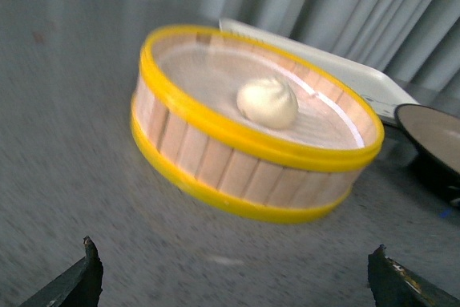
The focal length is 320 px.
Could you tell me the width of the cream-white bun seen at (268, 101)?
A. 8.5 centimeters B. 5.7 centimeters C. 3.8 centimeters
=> B
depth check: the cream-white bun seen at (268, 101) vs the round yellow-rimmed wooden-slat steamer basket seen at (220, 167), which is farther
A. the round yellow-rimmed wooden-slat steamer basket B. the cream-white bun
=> B
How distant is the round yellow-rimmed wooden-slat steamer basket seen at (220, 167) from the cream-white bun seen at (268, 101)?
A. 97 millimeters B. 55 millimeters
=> A
